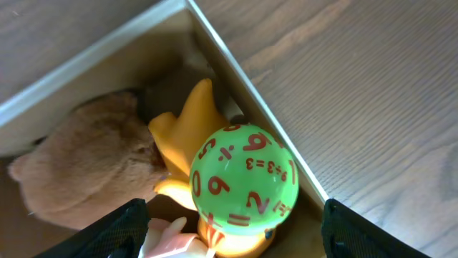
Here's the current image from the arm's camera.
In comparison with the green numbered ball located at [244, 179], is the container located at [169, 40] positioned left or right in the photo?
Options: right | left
left
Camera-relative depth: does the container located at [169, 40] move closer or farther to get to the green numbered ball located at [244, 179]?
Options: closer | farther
closer
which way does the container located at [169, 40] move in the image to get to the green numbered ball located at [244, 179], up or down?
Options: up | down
down
